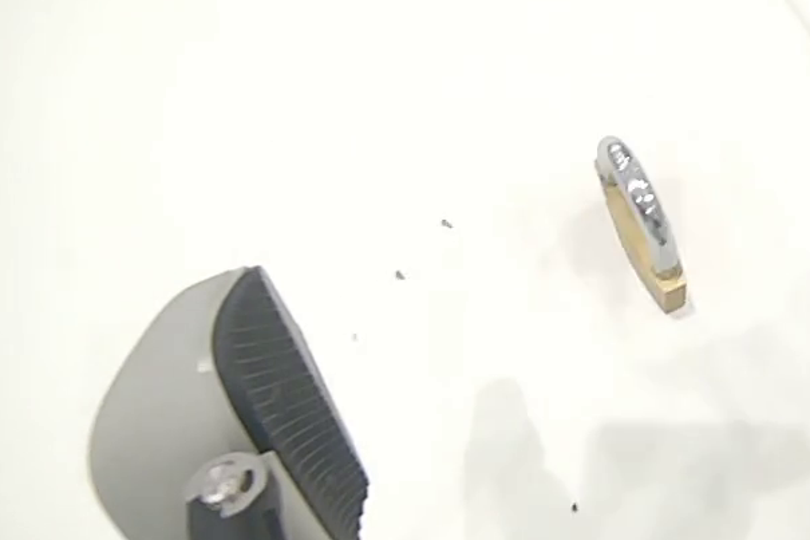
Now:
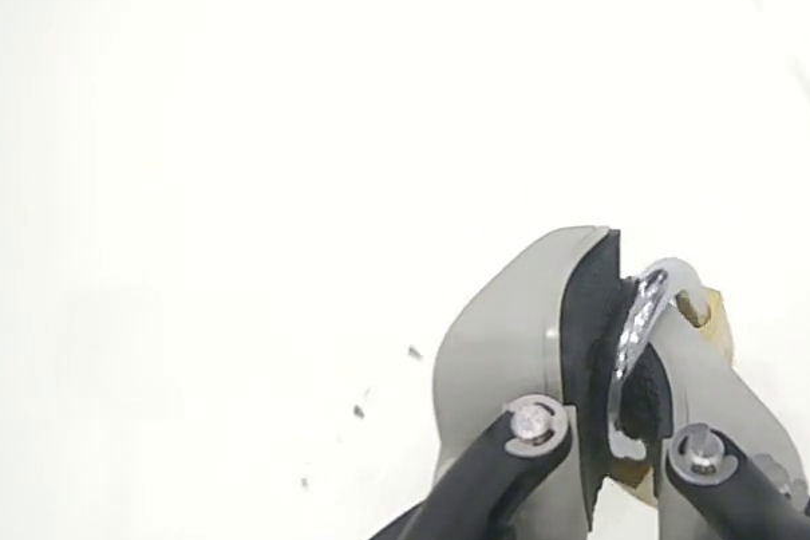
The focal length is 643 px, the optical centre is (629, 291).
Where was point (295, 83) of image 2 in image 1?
[331, 6]
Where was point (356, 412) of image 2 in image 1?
[396, 275]
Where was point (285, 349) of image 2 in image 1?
[333, 227]
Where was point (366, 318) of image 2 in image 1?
[402, 197]
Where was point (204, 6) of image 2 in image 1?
out of view
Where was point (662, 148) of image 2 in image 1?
[652, 40]
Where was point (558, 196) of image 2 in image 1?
[565, 85]
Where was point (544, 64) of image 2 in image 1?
out of view
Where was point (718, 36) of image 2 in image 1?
out of view
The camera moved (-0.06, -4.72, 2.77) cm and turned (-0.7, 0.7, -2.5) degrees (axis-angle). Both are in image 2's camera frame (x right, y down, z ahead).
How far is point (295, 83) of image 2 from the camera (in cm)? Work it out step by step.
In image 1: (331, 6)
Lens distortion: small
Corrected for the turn = (331, 6) rotated by (0.7, -0.7, 2.5) degrees = (333, -18)
Shift in y = -18 - 83 = -101 px
Pixels from centre = -18 - 291 = -309 px
Depth = (focal length · move down - pixels from centre · move ahead) / shift = (643 · (-4.72) - (-309) · 2.77) / (-101) = (-3034.96 - (-855.93)) / (-101) = -2179.03 / (-101) = 21.6 cm
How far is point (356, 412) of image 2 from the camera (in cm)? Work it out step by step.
In image 1: (396, 275)
Lens distortion: small
Corrected for the turn = (396, 275) rotated by (0.7, -0.7, 2.5) degrees = (388, 257)
Shift in y = 257 - 412 = -155 px
Pixels from centre = 257 - 291 = -34 px
Depth = (focal length · move down - pixels from centre · move ahead) / shift = (643 · (-4.72) - (-34) · 2.77) / (-155) = (-3034.96 - (-94.18)) / (-155) = -2940.78 / (-155) = 19.0 cm
